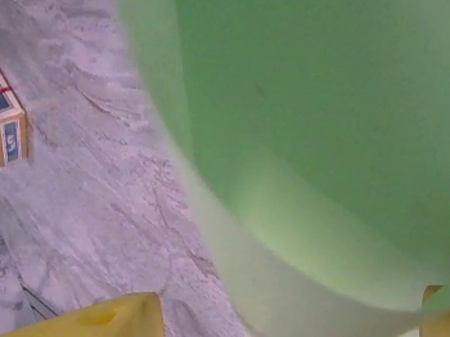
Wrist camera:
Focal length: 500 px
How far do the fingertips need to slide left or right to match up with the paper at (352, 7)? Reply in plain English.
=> The left/right gap between the gripper fingers and the paper at (352, 7) measures 0.011 metres right.
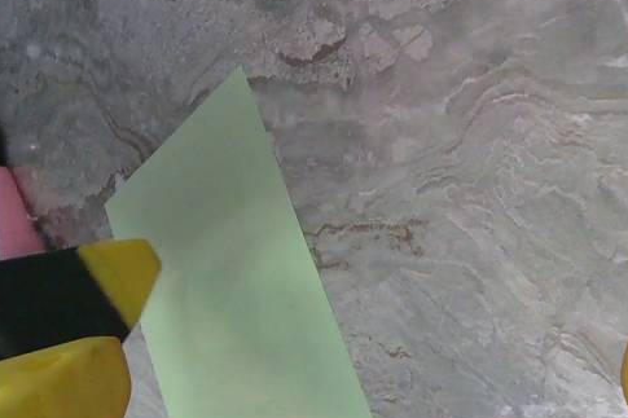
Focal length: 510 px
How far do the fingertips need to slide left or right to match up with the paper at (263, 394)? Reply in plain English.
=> The left/right gap between the gripper fingers and the paper at (263, 394) measures 0.056 metres left.
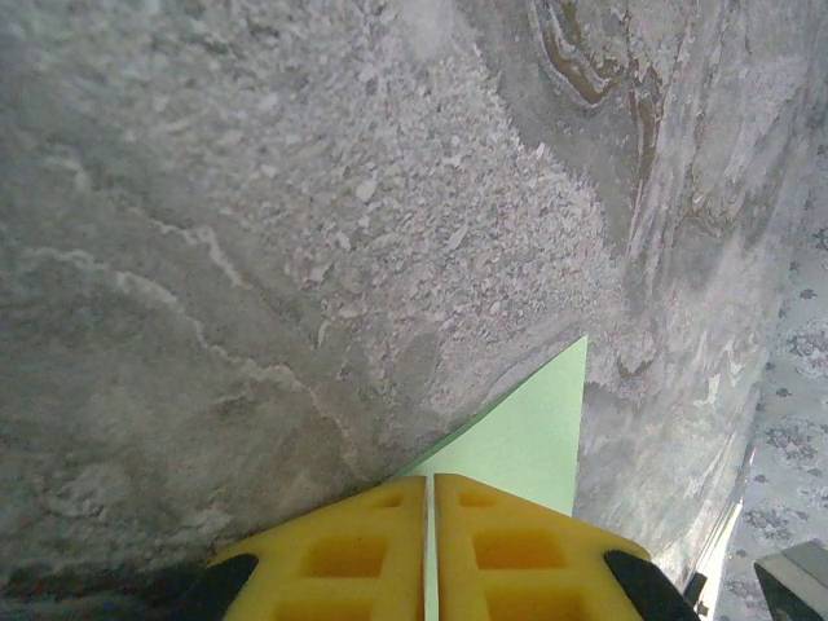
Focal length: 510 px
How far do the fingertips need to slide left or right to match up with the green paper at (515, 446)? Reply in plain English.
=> The left/right gap between the gripper fingers and the green paper at (515, 446) measures 0.021 metres right.
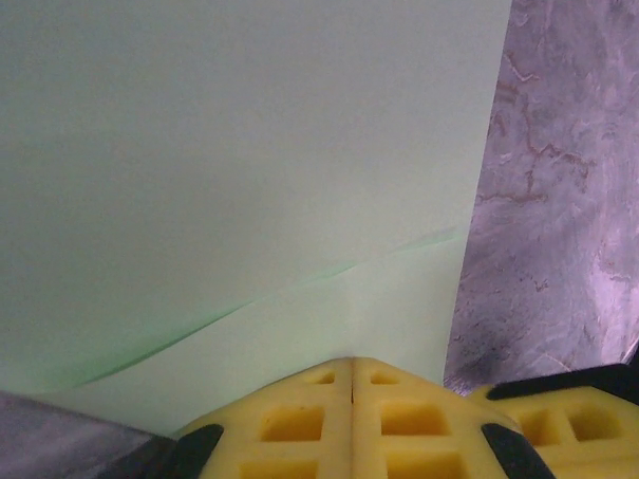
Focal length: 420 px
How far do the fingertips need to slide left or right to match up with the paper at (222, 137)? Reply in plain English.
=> The left/right gap between the gripper fingers and the paper at (222, 137) measures 0.019 metres left.
